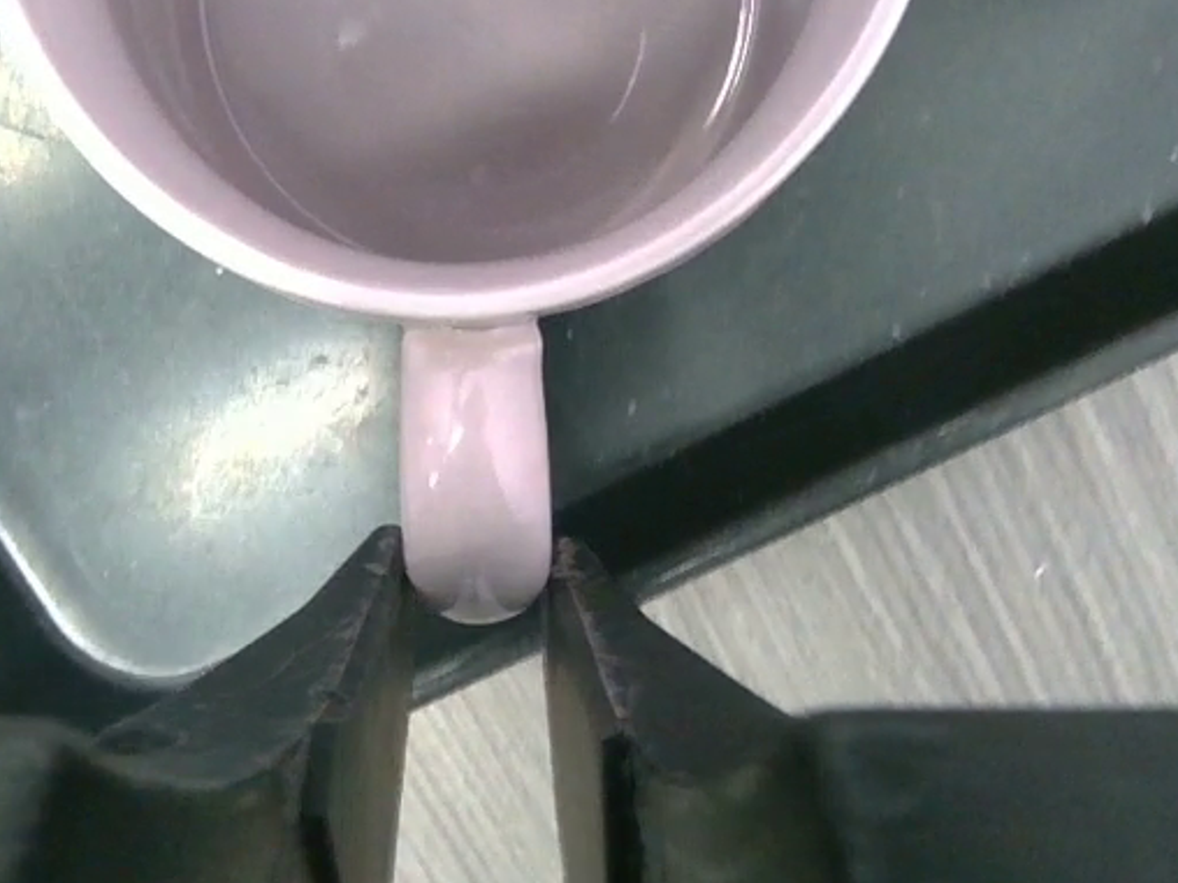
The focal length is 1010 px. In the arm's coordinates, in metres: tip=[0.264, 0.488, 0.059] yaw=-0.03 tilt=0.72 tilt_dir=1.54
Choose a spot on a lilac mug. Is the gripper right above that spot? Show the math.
Lilac mug: pixel (444, 84)
Spot straight below the gripper: (475, 555)
Error right in the image: about -0.006 m
Error up in the image: about 0.074 m
Image right, in the arm's axes = (cos(yaw), sin(yaw)) = (cos(-0.03), sin(-0.03)) = (1.000, -0.030)
Image up, in the arm's axes = (-sin(yaw), cos(yaw)) = (0.030, 1.000)
Move = error right * image right + error up * image up = -0.006 * (1.000, -0.030) + 0.074 * (0.030, 1.000) = (-0.004, 0.074) m
Goal = tip + move = (0.264, 0.488) + (-0.004, 0.074) = (0.260, 0.562) m
Distance to move = sqrt((-0.004)^2 + 0.074^2) = 0.074 m
Lined up (within 0.02 m)? 0.074 >= 0.02, so no
